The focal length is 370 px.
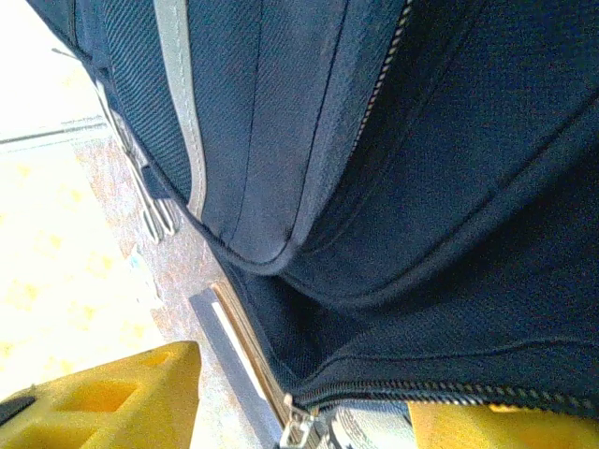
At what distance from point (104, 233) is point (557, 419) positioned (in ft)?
2.54

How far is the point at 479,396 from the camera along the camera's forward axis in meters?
0.07

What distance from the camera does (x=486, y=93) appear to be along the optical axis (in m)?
0.07

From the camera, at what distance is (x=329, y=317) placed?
0.14m

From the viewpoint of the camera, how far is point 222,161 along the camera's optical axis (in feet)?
0.41

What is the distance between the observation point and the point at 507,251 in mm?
83

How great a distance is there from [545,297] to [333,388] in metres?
0.06

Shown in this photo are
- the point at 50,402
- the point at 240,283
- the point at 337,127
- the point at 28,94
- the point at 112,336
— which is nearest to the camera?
the point at 50,402

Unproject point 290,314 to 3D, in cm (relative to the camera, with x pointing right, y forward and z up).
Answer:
(-0.5, 15.0, -3.8)

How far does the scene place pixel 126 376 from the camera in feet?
0.23

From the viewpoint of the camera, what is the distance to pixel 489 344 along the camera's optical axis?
2.83 inches

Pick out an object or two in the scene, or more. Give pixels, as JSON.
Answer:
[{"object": "slider", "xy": [298, 430]}]

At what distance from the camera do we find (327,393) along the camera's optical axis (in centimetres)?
9.8

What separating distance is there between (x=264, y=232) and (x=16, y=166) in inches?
29.33

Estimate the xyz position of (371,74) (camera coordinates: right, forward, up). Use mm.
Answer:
(14, 76, 31)

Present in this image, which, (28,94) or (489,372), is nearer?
(489,372)

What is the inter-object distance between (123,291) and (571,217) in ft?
2.46

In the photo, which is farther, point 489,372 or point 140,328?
point 140,328
